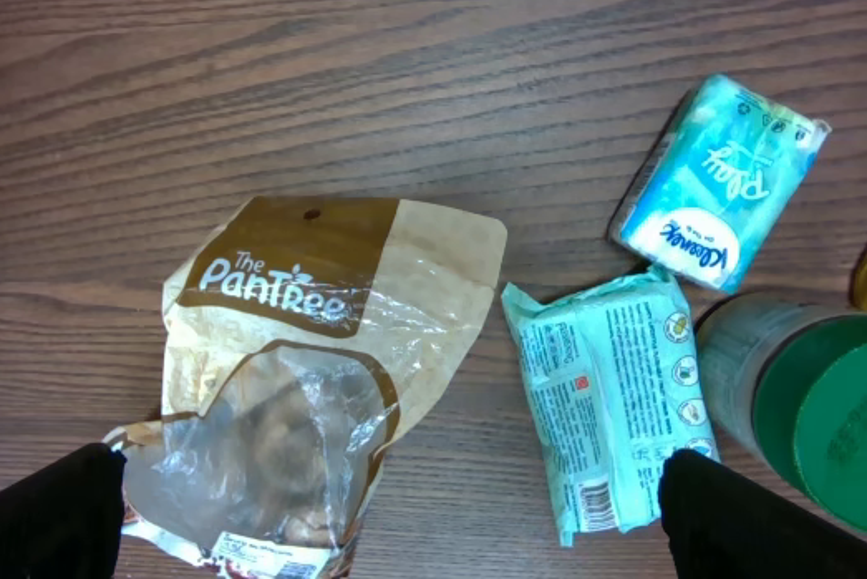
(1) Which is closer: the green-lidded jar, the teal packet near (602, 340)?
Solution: the green-lidded jar
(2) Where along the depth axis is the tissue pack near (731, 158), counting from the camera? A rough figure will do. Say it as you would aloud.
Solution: two hundred nine millimetres
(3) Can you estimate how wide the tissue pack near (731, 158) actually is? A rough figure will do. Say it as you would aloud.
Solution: fifty-four millimetres
